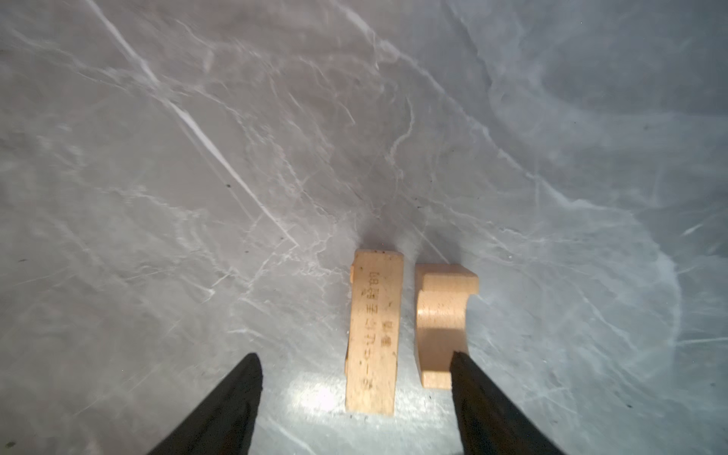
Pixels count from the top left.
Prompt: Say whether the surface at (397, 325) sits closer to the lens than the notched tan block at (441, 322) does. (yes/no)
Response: yes

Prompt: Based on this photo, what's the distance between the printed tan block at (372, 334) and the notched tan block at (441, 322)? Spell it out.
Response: five centimetres

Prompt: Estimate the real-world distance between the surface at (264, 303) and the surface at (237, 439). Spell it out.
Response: ten centimetres

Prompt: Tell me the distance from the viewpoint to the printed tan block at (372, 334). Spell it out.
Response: thirteen centimetres

